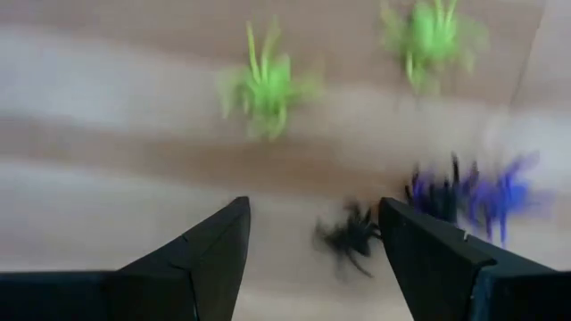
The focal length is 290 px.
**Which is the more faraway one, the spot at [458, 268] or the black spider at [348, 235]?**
the black spider at [348, 235]

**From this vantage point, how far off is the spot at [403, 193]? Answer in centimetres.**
It's roughly 10.9 cm from the lens.

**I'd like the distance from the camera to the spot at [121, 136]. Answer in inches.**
I'd say 3.9 in.

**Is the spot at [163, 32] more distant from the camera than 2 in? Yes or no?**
Yes

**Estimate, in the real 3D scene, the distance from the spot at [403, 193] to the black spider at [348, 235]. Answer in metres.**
I get 0.027 m.

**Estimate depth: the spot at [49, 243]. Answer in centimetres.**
I'd say 10.9 cm.

